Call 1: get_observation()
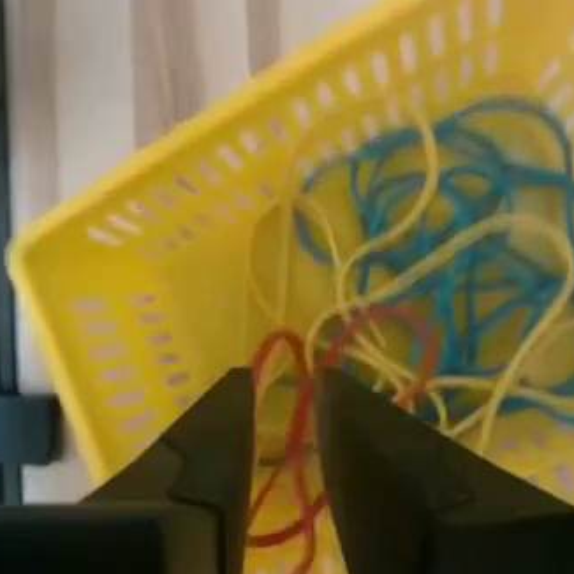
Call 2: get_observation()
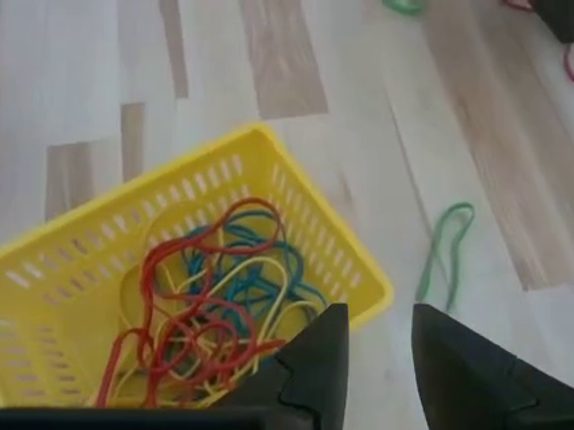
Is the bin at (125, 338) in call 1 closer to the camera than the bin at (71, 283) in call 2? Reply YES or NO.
YES
